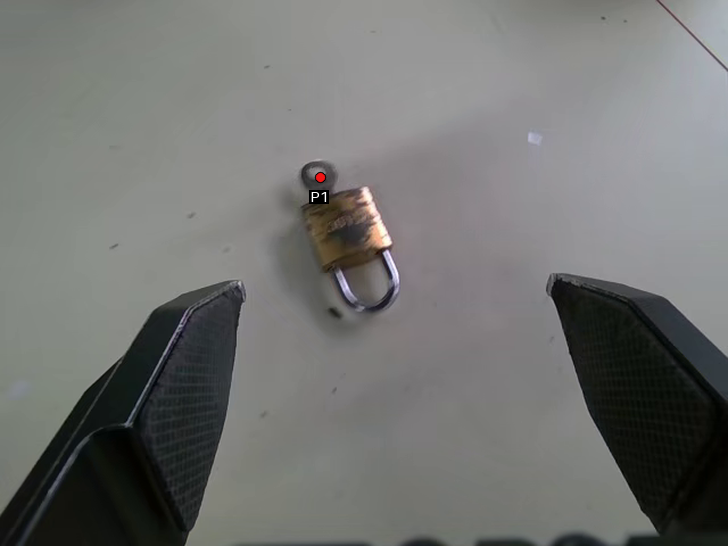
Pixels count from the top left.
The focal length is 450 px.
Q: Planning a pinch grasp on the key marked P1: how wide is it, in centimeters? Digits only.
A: 1.2
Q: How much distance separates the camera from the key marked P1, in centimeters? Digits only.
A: 15.1
